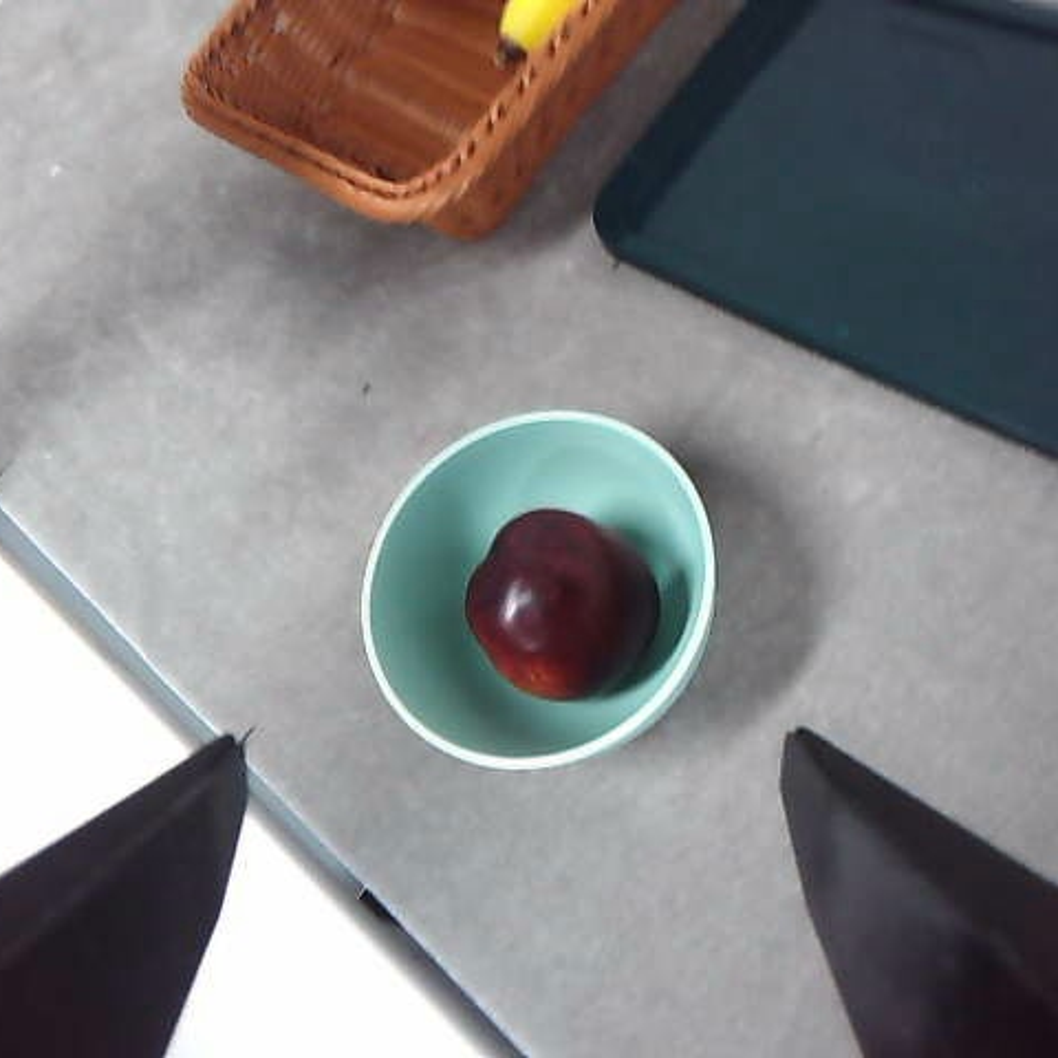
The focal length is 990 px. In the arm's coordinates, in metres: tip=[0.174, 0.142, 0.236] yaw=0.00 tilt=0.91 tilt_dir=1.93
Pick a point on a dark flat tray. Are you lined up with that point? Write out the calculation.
Dark flat tray: at (937, 219)
Where the gripper would land if lowered vertically: (799, 918)
Offset right in the picture ≈ 0.078 m
Offset up in the picture ≈ 0.237 m
Picture right, in the arm's axes = (cos(yaw), sin(yaw)) = (cos(0.00), sin(0.00)) = (1.000, 0.000)
Picture up, in the arm's axes = (-sin(yaw), cos(yaw)) = (0.000, 1.000)
Move = offset right × picture right + offset up × picture up = 0.078 × (1.000, 0.000) + 0.237 × (0.000, 1.000) = (0.078, 0.237) m
New position = tip + move = (0.174, 0.142) + (0.078, 0.237) = (0.252, 0.379) m
Length of the move = √(0.078² + 0.237²) = 0.250 m
Lined up (within 0.02 m)? 0.250 ≥ 0.02, so no
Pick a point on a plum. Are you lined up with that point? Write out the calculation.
Plum: at (558, 602)
Where the gripper would land if lowered vertically: (799, 918)
Offset right in the picture ≈ -0.053 m
Offset up in the picture ≈ 0.087 m
Picture right, in the arm's axes = (cos(yaw), sin(yaw)) = (cos(0.00), sin(0.00)) = (1.000, 0.000)
Picture up, in the arm's axes = (-sin(yaw), cos(yaw)) = (0.000, 1.000)
Move = offset right × picture right + offset up × picture up = -0.053 × (1.000, 0.000) + 0.087 × (0.000, 1.000) = (-0.053, 0.087) m
New position = tip + move = (0.174, 0.142) + (-0.053, 0.087) = (0.121, 0.229) m
Length of the move = √((-0.053)² + 0.087²) = 0.102 m
Lined up (within 0.02 m)? 0.102 ≥ 0.02, so no
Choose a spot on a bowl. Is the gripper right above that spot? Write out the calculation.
Bowl: at (419, 640)
Where the gripper would land if lowered vertically: (799, 918)
Offset right in the picture ≈ -0.114 m
Offset up in the picture ≈ 0.090 m
Picture right, in the arm's axes = (cos(yaw), sin(yaw)) = (cos(0.00), sin(0.00)) = (1.000, 0.000)
Picture up, in the arm's axes = (-sin(yaw), cos(yaw)) = (0.000, 1.000)
Move = offset right × picture right + offset up × picture up = -0.114 × (1.000, 0.000) + 0.090 × (0.000, 1.000) = (-0.114, 0.090) m
New position = tip + move = (0.174, 0.142) + (-0.114, 0.090) = (0.060, 0.232) m
Length of the move = √((-0.114)² + 0.090²) = 0.145 m
Lined up (within 0.02 m)? 0.145 ≥ 0.02, so no
